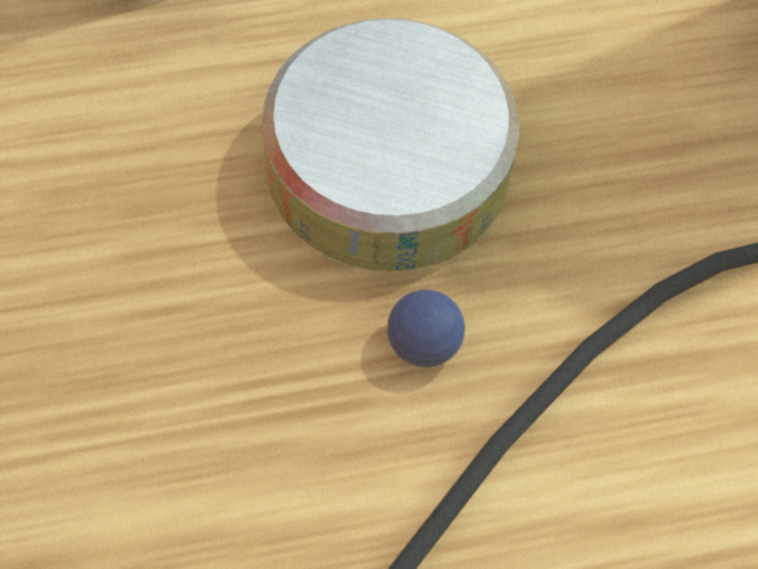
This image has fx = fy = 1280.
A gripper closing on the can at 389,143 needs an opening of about 8.2 cm.
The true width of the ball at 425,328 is 2.4 cm.
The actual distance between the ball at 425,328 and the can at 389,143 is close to 6.3 cm.
